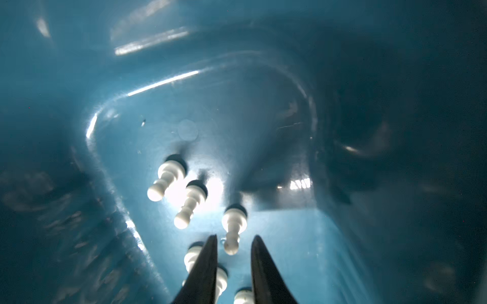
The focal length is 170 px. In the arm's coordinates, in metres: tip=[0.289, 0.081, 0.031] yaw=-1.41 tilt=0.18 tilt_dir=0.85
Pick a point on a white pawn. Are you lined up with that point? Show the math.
White pawn: at (234, 221)
Going straight down, the gripper lands at: (233, 245)
Gap right in the picture ~ -0.001 m
Gap up in the picture ~ 0.003 m
Picture right, in the arm's axes = (cos(yaw), sin(yaw)) = (cos(-1.41), sin(-1.41)) = (0.160, -0.987)
Picture up, in the arm's axes = (-sin(yaw), cos(yaw)) = (0.987, 0.160)
Move = gap right * picture right + gap up * picture up = -0.001 * (0.160, -0.987) + 0.003 * (0.987, 0.160) = (0.003, 0.001) m
Goal = tip + move = (0.289, 0.081) + (0.003, 0.001) = (0.292, 0.082) m
Distance to move = sqrt(0.003**2 + 0.001**2) = 0.003 m
Lined up (within 0.02 m)? 0.003 < 0.02, so yes
